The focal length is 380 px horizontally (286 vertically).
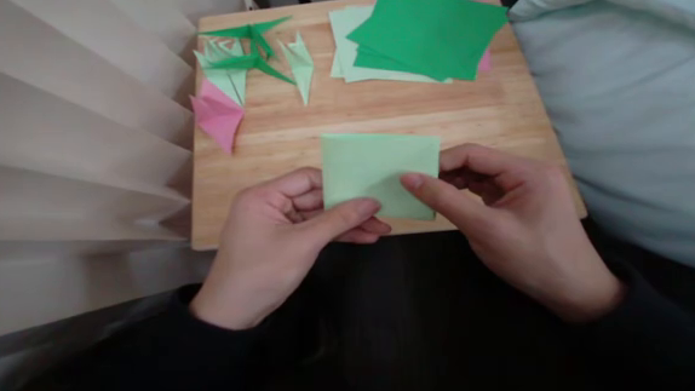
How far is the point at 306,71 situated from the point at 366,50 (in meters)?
0.08

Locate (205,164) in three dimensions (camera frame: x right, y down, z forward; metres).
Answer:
(-0.163, -0.048, 0.436)

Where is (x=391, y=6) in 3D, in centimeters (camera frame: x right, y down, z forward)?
(5.8, -32.7, 45.1)

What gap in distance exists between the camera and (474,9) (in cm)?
43.7

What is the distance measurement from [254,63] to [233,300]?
0.36 metres

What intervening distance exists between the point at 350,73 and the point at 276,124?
4.77 inches

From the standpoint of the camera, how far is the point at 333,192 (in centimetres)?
25.3

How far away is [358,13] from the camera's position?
45.3cm

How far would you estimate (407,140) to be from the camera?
0.22 metres

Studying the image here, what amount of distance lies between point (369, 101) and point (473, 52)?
0.490 feet

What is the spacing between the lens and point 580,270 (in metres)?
0.20

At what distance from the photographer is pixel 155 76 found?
39.2cm

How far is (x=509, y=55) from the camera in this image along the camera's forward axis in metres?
0.42

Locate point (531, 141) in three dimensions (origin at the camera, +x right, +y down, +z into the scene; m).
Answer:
(0.196, -0.077, 0.405)

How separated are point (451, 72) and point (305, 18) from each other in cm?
21.5

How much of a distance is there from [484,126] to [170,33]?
1.306ft

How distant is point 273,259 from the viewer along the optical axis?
22.7 centimetres

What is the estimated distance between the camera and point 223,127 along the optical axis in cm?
43.1
